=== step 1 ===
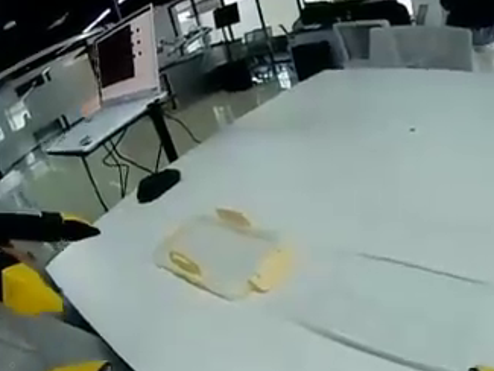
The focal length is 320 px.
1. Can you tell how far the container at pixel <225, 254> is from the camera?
40.1 cm
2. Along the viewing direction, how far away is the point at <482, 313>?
21.3 cm
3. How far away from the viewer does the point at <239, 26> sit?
570.8 cm
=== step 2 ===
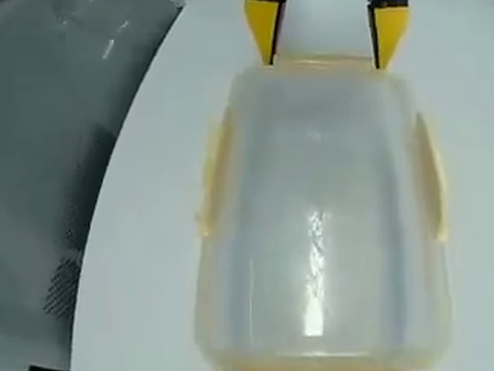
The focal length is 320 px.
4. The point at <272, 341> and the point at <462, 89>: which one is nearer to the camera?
The point at <272, 341>
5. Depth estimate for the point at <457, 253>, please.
18.6 cm
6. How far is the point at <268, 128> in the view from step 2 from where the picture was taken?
25.5 cm
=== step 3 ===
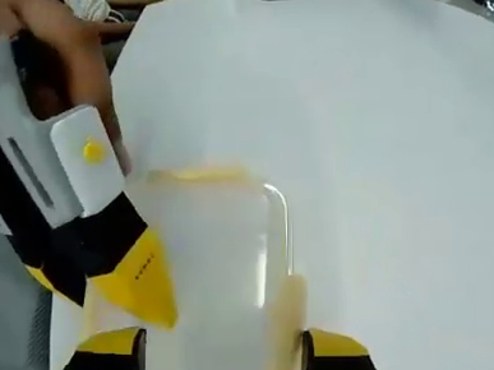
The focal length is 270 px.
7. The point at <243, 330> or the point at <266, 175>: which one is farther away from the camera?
The point at <266, 175>
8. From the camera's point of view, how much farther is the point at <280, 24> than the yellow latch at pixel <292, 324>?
17.5 cm
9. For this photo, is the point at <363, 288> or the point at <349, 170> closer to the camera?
The point at <363, 288>
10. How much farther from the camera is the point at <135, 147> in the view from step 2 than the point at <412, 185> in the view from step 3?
6.3 cm
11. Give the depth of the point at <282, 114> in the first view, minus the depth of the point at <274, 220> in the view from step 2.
61.9 cm
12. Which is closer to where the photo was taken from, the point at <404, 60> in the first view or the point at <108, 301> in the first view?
The point at <108, 301> in the first view
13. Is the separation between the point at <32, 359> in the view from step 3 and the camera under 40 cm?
Yep
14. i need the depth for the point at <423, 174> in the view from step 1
42.6 cm
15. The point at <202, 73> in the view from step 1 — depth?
533.8 cm
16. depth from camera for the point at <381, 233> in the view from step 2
19.7 cm
